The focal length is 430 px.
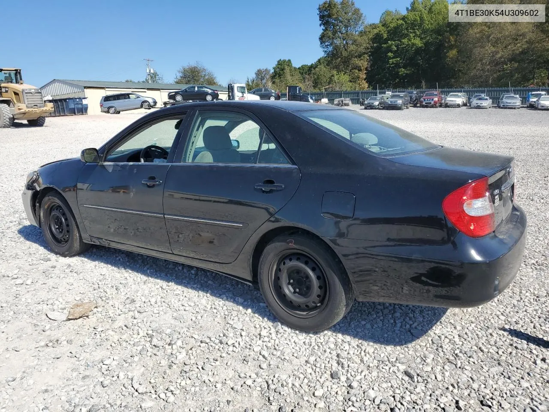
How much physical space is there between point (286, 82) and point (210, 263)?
65.1m

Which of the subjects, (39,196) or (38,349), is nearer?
(38,349)

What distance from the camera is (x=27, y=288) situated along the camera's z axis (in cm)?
400

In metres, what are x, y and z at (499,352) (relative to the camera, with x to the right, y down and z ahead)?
(1.45, 0.95, 2.76)

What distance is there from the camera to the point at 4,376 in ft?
8.90

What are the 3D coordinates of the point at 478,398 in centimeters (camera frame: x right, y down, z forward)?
(112, 106, 236)

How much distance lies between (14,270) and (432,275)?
407cm

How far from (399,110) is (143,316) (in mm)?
39430

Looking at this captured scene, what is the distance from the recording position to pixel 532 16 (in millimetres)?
58406

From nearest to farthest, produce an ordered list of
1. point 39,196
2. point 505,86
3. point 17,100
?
point 39,196 < point 17,100 < point 505,86

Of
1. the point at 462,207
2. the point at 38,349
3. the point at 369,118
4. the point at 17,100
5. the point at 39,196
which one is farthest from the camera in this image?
the point at 17,100

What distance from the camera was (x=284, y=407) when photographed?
2385 millimetres

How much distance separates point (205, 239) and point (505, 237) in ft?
7.05

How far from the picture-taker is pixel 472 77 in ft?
204

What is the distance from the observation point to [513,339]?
290cm

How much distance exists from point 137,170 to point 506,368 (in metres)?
3.21

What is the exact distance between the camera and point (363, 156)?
2.81 meters

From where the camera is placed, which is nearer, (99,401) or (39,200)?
(99,401)

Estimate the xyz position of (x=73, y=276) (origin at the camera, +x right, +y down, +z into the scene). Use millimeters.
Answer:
(-1994, 696, 4254)

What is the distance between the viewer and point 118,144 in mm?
4180

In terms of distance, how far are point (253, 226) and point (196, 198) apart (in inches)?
23.3

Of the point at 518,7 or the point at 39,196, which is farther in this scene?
the point at 518,7

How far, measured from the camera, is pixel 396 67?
7650cm
